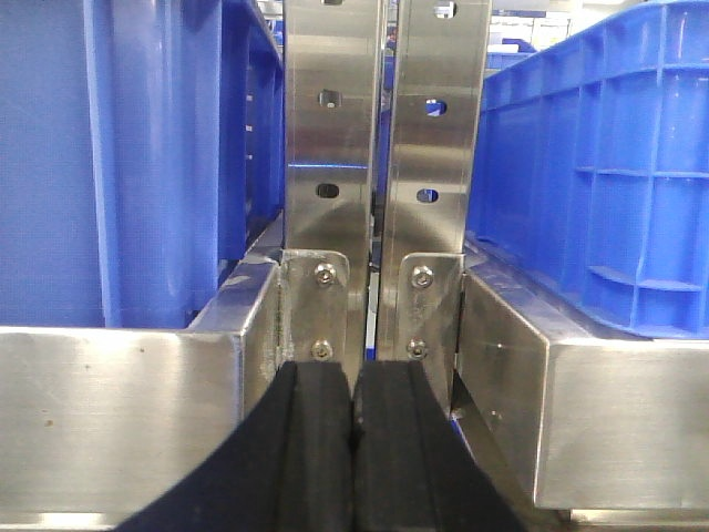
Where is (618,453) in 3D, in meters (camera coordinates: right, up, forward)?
(0.106, -0.082, 0.211)

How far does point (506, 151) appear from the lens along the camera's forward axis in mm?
488

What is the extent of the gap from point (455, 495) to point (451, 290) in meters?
0.260

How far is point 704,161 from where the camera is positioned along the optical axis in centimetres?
24.9

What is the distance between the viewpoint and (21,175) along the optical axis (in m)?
0.230

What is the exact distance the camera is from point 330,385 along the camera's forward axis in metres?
0.101

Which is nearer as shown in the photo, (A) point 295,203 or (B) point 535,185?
(A) point 295,203

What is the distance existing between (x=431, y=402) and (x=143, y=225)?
185 mm

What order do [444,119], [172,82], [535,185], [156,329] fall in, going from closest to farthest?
[156,329] → [172,82] → [444,119] → [535,185]

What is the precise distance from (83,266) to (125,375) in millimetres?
62

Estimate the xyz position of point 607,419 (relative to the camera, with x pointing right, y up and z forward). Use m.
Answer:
(0.101, -0.068, 0.209)

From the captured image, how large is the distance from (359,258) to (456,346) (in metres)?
0.087

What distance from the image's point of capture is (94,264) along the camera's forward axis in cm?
24.0

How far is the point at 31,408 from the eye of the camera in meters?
0.197

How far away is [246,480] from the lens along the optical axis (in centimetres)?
7.4

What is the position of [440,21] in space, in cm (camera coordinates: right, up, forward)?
(4.9, 11.0, 27.3)

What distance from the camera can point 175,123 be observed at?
0.811 feet

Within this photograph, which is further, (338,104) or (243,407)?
(338,104)

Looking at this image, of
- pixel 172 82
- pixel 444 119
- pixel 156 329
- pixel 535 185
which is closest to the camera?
pixel 156 329

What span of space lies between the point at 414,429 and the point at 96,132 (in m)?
0.187

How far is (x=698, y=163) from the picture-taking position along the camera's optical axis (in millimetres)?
249

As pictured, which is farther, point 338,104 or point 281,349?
point 281,349
